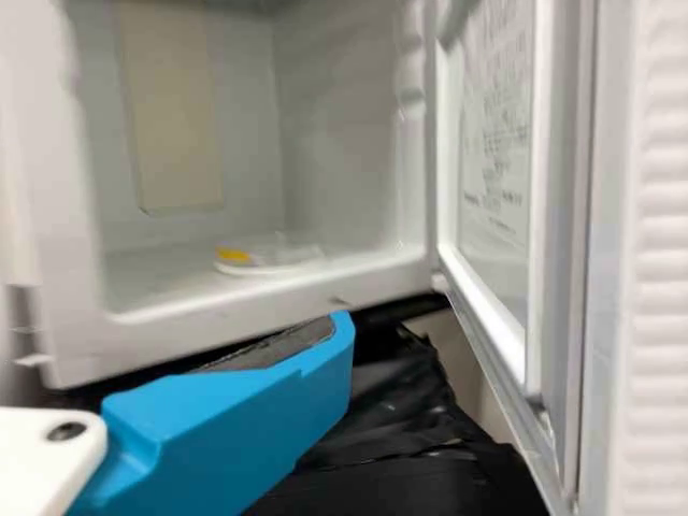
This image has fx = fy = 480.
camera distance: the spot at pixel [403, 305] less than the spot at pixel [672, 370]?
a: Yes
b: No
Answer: b
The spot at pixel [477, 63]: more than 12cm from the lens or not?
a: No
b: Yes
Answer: b
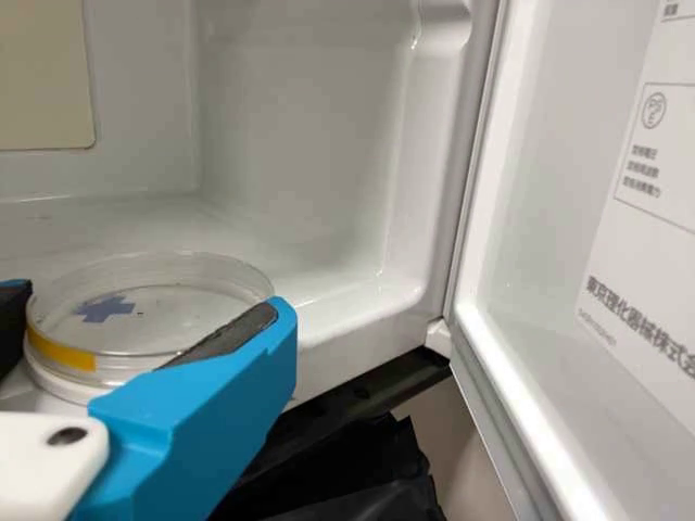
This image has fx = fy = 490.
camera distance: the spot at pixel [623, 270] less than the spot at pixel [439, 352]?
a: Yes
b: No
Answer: a
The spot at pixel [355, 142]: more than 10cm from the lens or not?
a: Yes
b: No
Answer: a
